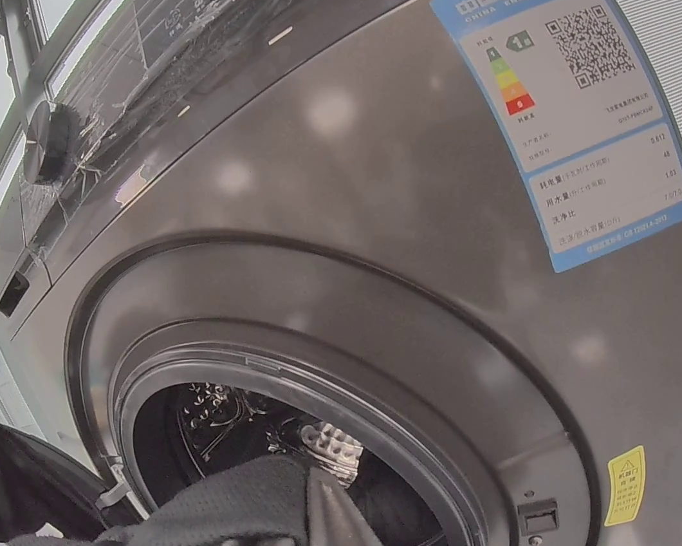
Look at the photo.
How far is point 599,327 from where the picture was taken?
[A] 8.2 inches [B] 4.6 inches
[B]
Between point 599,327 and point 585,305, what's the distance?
0.5 inches
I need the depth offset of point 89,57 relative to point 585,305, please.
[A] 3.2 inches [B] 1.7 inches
[B]
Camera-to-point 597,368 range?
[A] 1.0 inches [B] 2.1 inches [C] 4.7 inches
[C]
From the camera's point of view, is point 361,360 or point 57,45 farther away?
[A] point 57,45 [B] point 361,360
[A]
